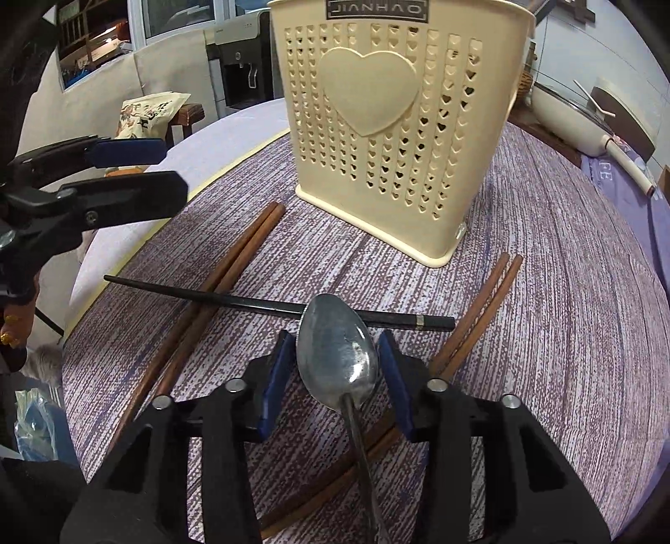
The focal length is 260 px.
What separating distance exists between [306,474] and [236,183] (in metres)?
0.232

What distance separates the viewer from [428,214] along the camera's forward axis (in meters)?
0.136

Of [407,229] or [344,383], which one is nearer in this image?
[344,383]

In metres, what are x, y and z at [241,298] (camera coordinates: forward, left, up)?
(0.140, 0.053, -0.016)

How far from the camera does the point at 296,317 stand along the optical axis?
0.446ft

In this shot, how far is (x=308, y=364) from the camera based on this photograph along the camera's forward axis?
109mm

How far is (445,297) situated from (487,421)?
0.089 m

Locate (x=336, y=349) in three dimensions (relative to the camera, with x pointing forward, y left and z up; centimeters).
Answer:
(11.2, -0.1, -3.5)

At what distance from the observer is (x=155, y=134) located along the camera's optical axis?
0.403m

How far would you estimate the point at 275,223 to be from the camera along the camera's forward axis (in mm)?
181

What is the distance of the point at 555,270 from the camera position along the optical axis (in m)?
0.152

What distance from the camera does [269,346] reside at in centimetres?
12.7

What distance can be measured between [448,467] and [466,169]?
116 mm

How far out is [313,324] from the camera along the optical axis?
0.117m

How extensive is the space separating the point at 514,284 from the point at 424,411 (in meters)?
0.130

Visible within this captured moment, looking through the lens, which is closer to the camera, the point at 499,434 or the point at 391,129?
the point at 499,434

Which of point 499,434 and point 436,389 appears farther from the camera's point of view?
point 436,389
